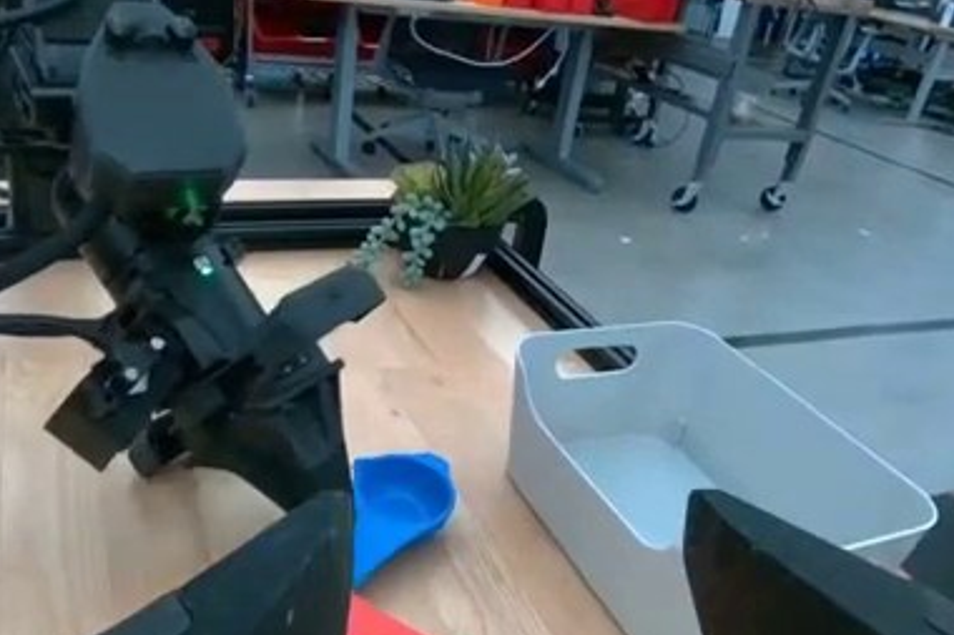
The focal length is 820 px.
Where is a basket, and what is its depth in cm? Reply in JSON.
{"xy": [653, 430], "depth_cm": 52.2}
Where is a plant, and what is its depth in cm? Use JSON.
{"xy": [460, 192], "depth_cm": 64.9}
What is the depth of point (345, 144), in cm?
337.5
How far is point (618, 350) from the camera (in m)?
0.522
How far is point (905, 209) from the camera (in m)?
4.014
